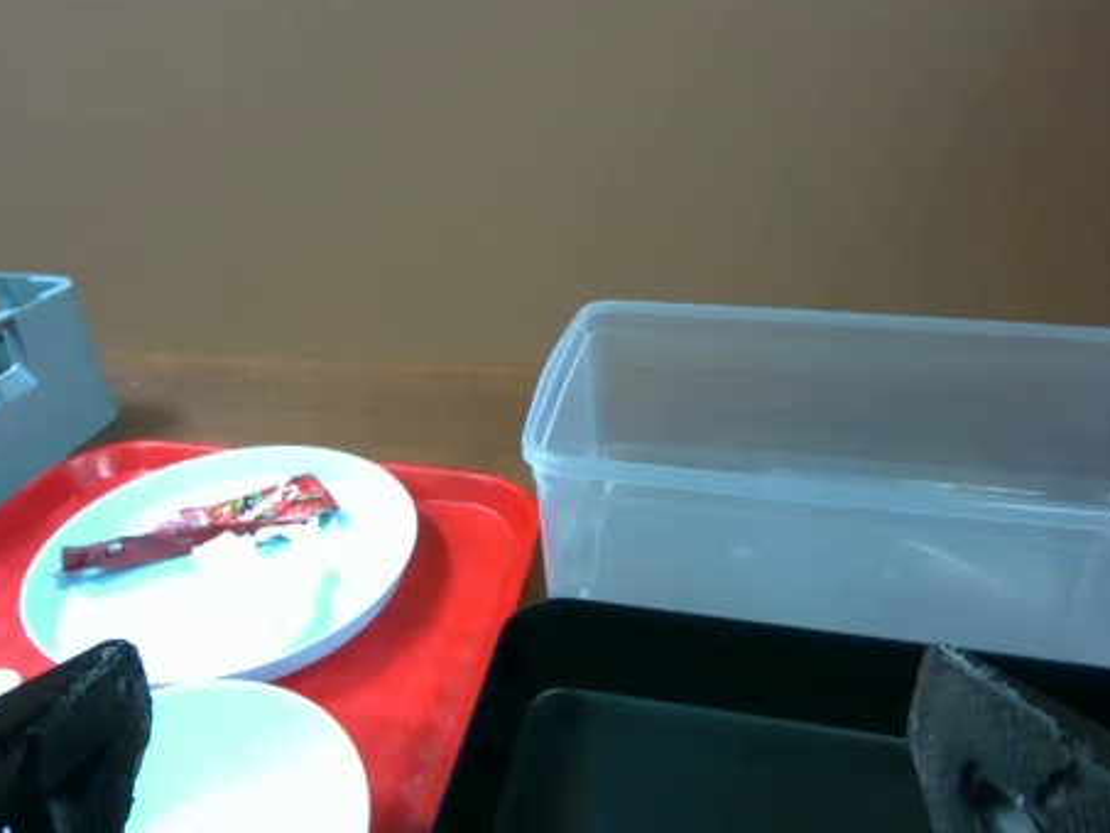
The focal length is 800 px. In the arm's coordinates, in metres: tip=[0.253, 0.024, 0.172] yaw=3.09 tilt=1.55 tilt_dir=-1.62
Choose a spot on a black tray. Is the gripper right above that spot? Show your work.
Black tray: at (665, 721)
Spot straight below the gripper: below the image
Gap right in the image ≈ 0.050 m
Gap up in the image ≈ 0.157 m
Image right, in the arm's axes = (cos(yaw), sin(yaw)) = (cos(3.09), sin(3.09)) = (-0.999, 0.052)
Image up, in the arm's axes = (-sin(yaw), cos(yaw)) = (-0.052, -0.999)
Move = gap right · image right + gap up · image up = 0.050 · (-0.999, 0.052) + 0.157 · (-0.052, -0.999) = (-0.058, -0.154) m
Target = tip + move = (0.253, 0.024) + (-0.058, -0.154) = (0.195, -0.130) m
Length of the move = √((-0.058)² + (-0.154)²) = 0.165 m
Lined up (within 0.02 m)? 0.165 ≥ 0.02, so no
